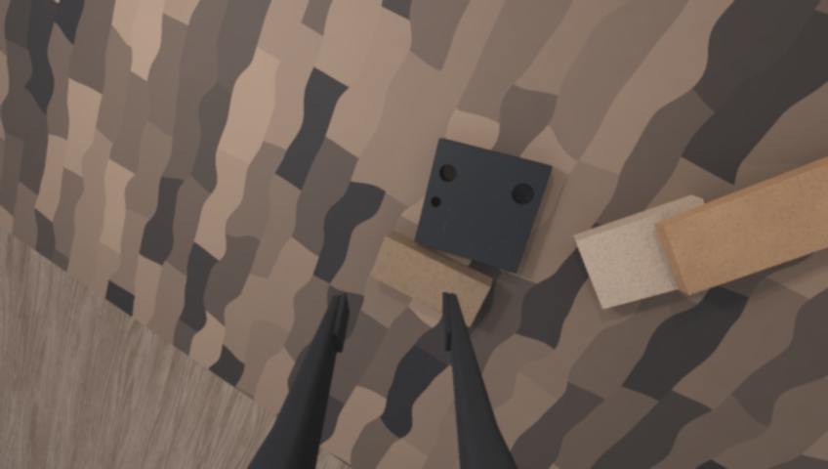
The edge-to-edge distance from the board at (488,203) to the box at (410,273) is 0.5 centimeters.
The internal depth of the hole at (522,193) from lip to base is 1.5 centimeters.
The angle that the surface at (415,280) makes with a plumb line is 90 degrees.
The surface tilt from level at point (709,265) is 10 degrees.
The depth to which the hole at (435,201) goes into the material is 1.3 centimeters.
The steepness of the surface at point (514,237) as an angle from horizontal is 0 degrees.
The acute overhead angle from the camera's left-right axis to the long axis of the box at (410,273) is 22 degrees.
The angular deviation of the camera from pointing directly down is 22 degrees.
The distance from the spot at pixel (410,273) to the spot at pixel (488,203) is 10.6 centimeters.
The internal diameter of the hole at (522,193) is 2.0 centimeters.
